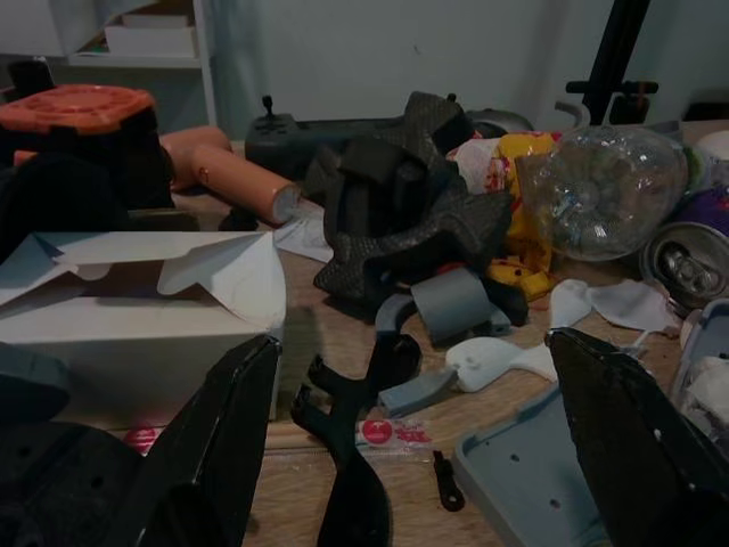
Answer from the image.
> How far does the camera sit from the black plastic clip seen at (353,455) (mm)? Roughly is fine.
172
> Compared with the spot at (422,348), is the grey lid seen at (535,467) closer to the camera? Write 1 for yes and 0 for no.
1
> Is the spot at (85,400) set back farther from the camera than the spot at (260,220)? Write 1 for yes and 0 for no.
0
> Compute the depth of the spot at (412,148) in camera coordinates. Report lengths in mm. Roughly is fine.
232
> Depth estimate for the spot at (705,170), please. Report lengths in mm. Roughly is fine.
251
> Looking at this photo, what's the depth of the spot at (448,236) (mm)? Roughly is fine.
223
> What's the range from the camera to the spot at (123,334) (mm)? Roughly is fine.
159
